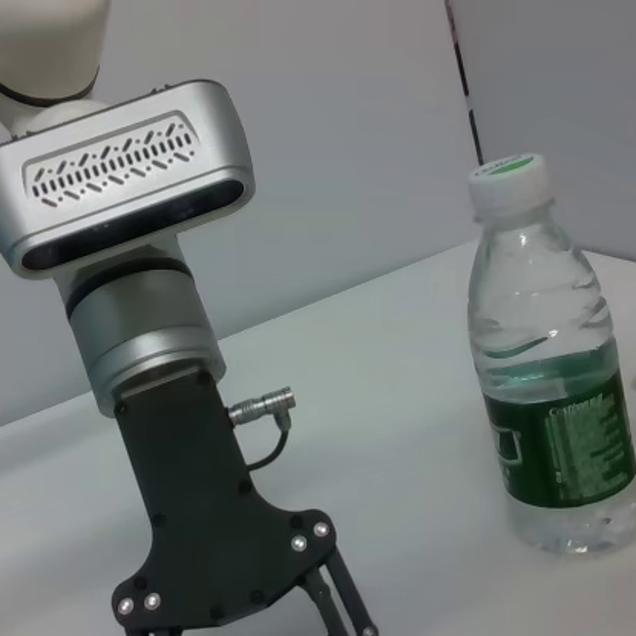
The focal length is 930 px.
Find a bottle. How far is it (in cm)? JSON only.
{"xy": [550, 413], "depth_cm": 39.3}
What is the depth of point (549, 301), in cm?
38.1
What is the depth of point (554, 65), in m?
0.732
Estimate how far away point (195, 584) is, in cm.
32.5
